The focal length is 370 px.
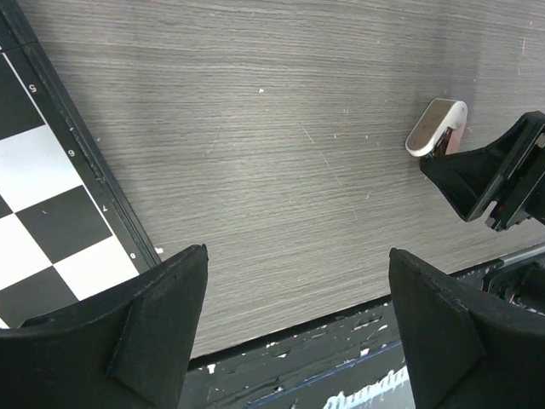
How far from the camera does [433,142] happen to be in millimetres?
332

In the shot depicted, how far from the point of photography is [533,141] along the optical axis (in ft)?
0.825

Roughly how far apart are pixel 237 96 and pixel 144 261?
0.415 ft

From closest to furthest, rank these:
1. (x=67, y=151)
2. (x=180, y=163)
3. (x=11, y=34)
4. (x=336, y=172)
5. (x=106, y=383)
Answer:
(x=106, y=383) < (x=11, y=34) < (x=67, y=151) < (x=180, y=163) < (x=336, y=172)

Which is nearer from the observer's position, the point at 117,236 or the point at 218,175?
the point at 117,236

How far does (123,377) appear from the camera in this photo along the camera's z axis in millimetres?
82

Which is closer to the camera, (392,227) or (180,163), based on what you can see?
(180,163)

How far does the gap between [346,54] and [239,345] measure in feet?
0.857

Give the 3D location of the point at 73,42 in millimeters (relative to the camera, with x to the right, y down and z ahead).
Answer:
(-109, -90, 212)

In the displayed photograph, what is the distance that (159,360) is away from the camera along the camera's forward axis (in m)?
0.101

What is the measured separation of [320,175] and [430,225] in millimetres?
165

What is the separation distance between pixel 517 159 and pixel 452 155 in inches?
2.42

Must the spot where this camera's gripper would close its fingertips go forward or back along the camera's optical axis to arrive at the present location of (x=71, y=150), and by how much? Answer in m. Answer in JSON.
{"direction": "forward", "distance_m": 0.058}

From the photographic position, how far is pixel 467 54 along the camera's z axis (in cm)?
34.7

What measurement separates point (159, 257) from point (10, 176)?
0.092 metres

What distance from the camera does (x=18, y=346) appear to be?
53 millimetres

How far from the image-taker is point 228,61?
251 millimetres

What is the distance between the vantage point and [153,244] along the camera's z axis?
10.37 inches

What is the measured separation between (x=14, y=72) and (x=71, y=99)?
0.109 feet

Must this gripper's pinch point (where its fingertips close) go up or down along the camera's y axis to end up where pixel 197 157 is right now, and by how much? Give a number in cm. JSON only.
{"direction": "up", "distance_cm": 5.1}

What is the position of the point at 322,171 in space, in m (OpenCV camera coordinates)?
(0.043, -0.028, 0.309)

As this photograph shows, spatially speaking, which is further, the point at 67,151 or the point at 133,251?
the point at 133,251

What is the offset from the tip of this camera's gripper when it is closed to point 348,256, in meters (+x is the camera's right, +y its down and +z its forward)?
(0.064, 0.031, 0.202)

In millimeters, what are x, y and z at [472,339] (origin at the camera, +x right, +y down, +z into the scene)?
(41, 28, 72)

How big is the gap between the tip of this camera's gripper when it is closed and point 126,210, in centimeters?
12.7

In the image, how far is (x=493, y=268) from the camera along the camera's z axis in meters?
0.477

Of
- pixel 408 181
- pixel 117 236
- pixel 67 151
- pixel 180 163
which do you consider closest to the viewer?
pixel 67 151
